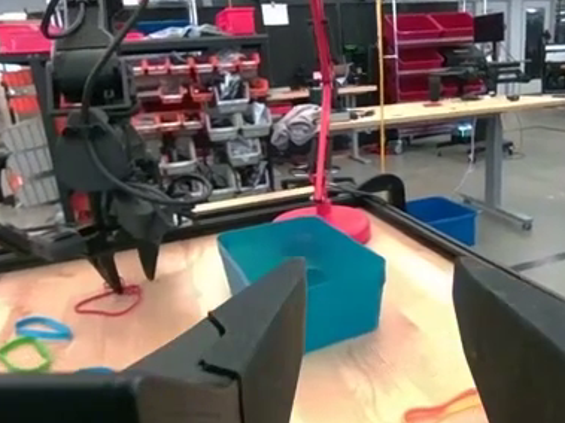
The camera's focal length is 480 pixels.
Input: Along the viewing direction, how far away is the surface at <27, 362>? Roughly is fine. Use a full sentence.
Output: In camera coordinates, the surface at <27, 362> has a depth of 48 cm.
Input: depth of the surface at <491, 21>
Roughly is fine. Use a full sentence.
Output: From where the picture was taken, the surface at <491, 21> is about 388 cm away.
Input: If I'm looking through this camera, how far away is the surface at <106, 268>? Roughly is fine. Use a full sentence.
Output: The camera is separated from the surface at <106, 268> by 56 cm.
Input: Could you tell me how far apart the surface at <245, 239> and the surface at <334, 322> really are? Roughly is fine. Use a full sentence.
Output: distance from the surface at <245, 239> to the surface at <334, 322> is roughly 18 cm
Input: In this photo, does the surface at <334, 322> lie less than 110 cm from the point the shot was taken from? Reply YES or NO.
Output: YES
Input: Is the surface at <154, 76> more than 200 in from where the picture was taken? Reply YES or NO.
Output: NO
